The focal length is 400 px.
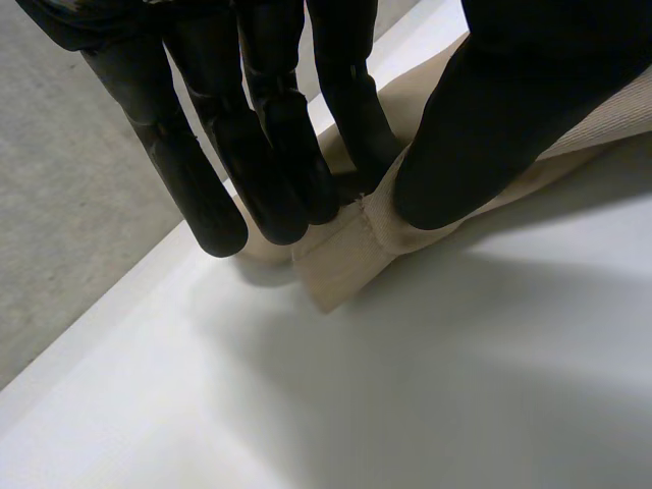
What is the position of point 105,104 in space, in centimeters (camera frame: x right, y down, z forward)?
(-25.5, -16.6, 45.7)

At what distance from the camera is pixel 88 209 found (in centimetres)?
44.7

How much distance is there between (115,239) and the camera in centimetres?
46.4

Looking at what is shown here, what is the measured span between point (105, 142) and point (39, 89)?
7.8 centimetres

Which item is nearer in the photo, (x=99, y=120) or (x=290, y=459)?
(x=290, y=459)

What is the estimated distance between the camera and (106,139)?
458 millimetres

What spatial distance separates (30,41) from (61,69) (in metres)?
0.04

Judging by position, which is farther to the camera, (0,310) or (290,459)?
(0,310)

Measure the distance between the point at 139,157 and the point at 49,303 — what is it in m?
0.19

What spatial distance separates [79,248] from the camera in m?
0.44

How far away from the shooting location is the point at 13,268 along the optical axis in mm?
407

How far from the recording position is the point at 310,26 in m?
0.63

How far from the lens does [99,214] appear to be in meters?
0.45

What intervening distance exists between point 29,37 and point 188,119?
175mm

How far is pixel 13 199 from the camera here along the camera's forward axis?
0.41 metres

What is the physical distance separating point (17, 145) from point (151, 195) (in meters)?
0.14

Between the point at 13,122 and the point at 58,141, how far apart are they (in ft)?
0.13

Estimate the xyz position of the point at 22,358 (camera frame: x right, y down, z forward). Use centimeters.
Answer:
(-31.6, 11.5, 41.2)

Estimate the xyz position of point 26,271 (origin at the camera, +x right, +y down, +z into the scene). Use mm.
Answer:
(-313, 25, 414)

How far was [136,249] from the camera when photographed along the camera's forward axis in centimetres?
47.7

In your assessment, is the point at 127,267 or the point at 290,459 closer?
the point at 290,459
